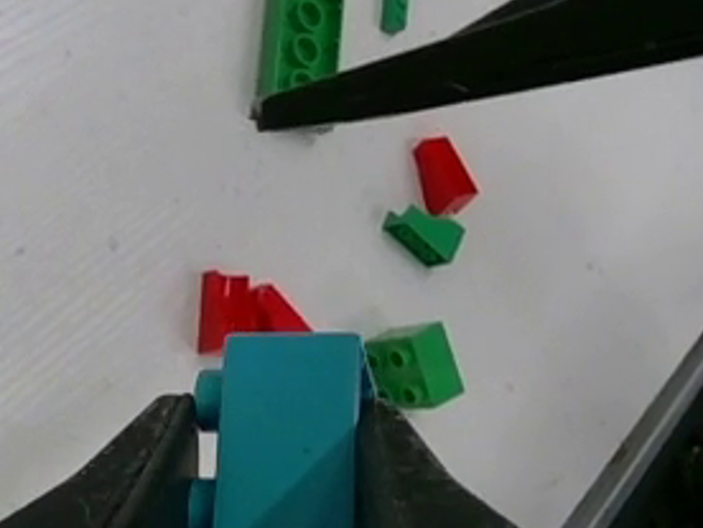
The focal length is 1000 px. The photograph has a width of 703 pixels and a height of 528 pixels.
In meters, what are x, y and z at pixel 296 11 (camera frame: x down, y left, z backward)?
(-0.104, 0.023, -0.417)

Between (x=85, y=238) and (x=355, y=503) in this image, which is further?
(x=85, y=238)

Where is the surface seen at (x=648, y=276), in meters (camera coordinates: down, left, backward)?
(0.007, -0.163, -0.556)

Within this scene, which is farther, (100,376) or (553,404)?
(553,404)

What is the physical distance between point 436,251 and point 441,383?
0.063m

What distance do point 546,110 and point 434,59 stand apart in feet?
1.347

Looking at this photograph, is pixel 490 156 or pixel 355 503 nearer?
pixel 355 503

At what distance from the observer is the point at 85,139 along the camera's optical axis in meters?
0.362

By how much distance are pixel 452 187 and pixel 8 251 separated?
0.201m

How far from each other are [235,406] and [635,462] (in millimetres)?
426

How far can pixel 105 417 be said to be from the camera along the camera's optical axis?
0.350 meters

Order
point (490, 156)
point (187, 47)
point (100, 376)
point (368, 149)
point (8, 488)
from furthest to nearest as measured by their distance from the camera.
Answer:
point (490, 156), point (368, 149), point (187, 47), point (100, 376), point (8, 488)

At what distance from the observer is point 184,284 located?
1.240ft

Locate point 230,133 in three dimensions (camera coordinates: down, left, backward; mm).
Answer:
(-52, 49, -401)

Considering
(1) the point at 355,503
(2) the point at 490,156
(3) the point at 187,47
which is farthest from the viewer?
(2) the point at 490,156

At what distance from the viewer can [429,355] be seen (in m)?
0.409

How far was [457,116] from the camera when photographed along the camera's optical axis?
48.1 cm

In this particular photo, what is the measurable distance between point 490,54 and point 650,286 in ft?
1.504

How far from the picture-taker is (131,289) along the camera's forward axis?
364mm

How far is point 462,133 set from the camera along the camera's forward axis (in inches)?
18.98

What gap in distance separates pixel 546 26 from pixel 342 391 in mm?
53

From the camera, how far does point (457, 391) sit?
415 millimetres

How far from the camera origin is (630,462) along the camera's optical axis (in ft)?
1.703
